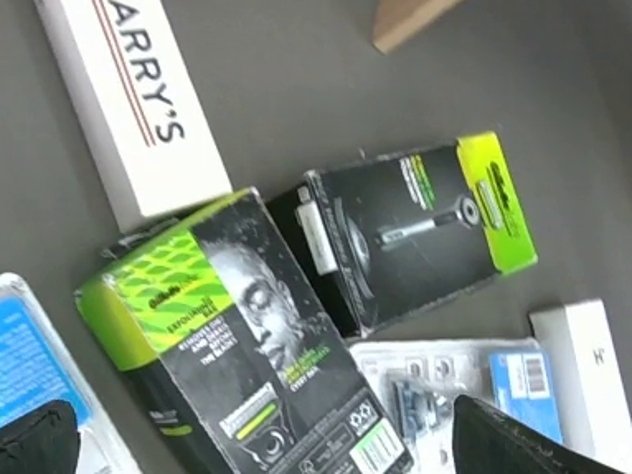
Prompt: Estimate the left/right move needed to align the gripper with the white box at (159, 164). Use cm. Roughly is fine.
Response: left 5

Prompt: tool tip to the black box at (210, 317), distance please
Use cm. Roughly is fine. Just the number.
Response: 17

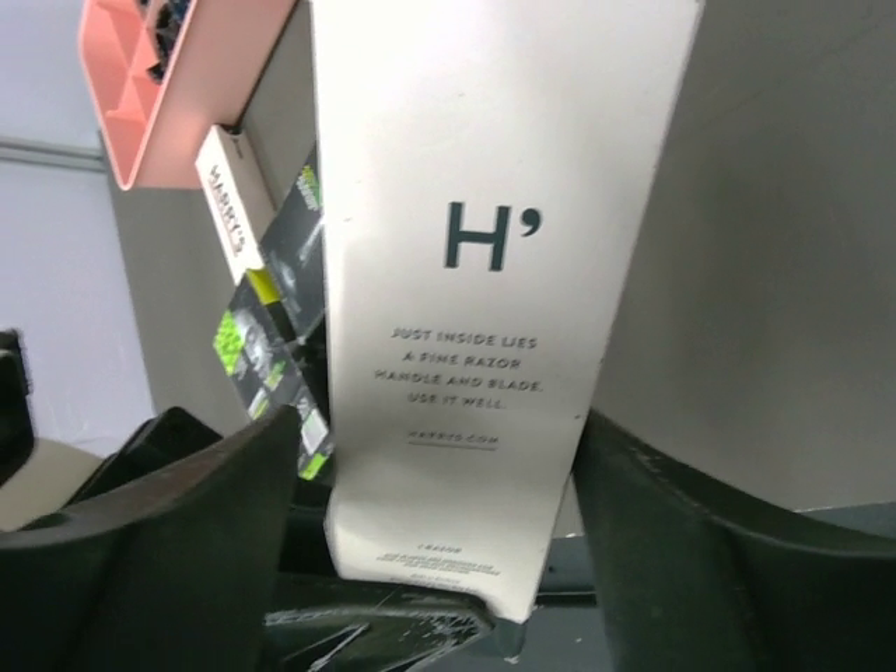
Prompt: Estimate the left/right move needed to align the gripper with the white box at (238, 196). Use cm. Roughly is fine.
Response: left 19

